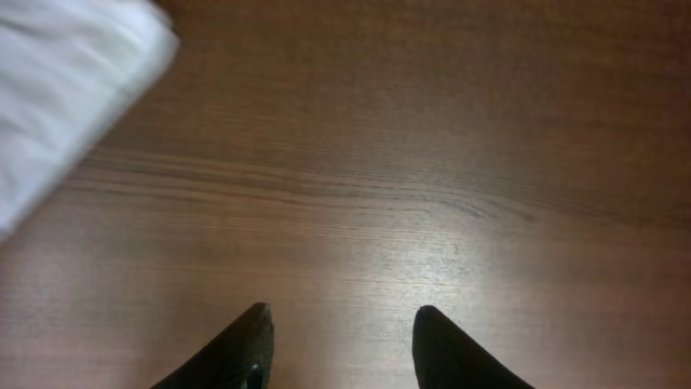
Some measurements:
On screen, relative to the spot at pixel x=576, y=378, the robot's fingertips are higher.
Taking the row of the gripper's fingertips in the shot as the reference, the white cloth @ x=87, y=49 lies above it.
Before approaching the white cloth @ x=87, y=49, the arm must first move 0.173m to the left and 0.062m up.
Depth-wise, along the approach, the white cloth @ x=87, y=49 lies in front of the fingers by 0.180m.
